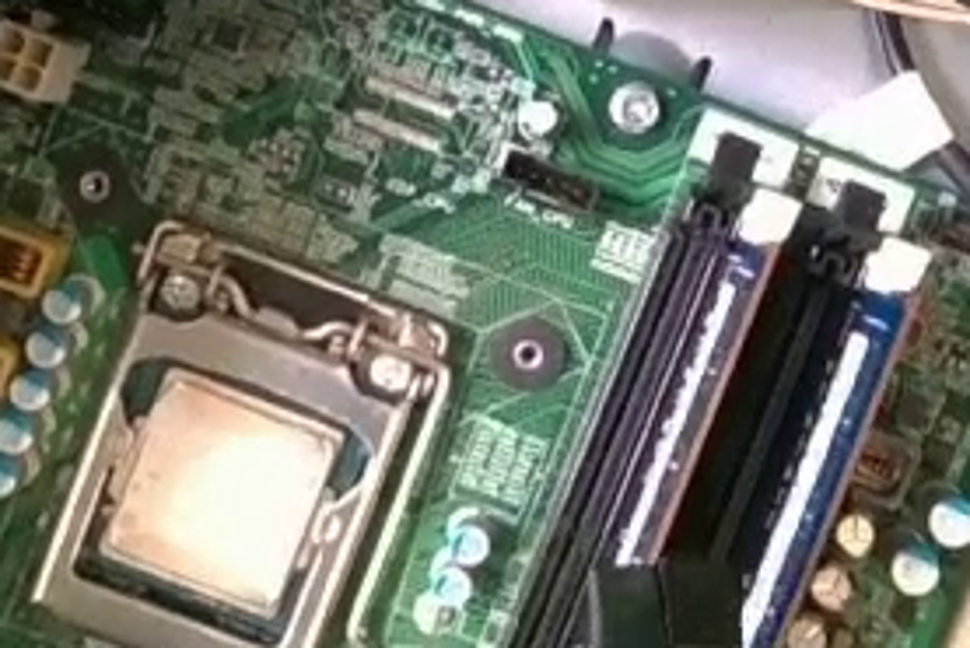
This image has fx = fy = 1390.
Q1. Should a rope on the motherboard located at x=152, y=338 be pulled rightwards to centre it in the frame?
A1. yes

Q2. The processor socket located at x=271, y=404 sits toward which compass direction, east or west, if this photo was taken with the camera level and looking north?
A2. west

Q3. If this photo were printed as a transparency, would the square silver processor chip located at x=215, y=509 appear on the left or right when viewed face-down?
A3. right

